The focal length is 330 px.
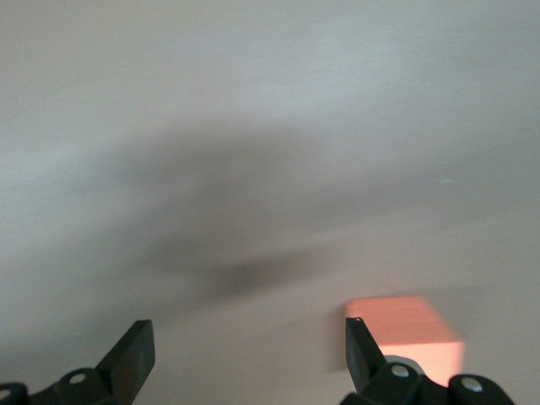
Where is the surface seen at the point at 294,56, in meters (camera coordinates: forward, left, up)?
(0.228, -0.016, 0.103)

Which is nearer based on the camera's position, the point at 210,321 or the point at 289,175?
the point at 289,175

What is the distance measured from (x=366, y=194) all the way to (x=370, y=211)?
1.4 cm

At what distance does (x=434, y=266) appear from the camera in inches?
10.64

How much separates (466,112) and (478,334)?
0.636 feet

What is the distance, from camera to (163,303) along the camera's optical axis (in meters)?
0.28

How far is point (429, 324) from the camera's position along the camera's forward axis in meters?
0.24

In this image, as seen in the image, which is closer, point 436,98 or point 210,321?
point 436,98

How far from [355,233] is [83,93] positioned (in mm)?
229

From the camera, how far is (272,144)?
0.799 feet

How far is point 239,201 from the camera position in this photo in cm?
25.4

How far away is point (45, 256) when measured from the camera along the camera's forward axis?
0.26 metres

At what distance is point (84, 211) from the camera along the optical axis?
0.837 feet

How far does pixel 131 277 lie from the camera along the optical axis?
0.27 metres

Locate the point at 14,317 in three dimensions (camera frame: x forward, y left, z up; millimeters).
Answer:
(278, 221, -98)

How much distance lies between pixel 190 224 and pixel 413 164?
179 mm
